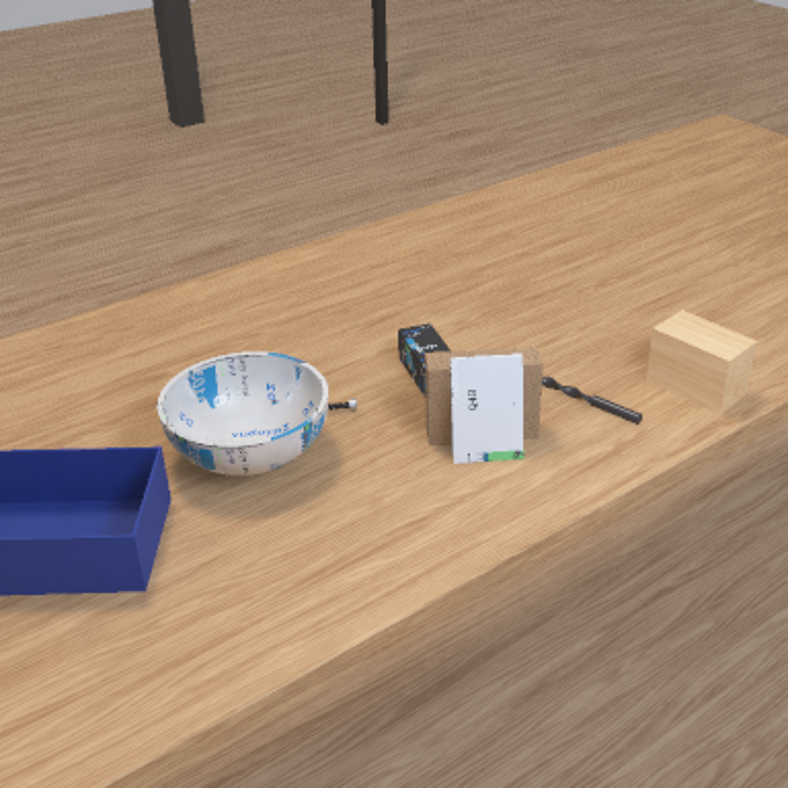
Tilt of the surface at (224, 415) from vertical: 50 deg
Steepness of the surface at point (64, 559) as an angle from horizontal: 90 deg
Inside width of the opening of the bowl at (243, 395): 14.2 centimeters
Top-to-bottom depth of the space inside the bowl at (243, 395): 5.8 centimeters
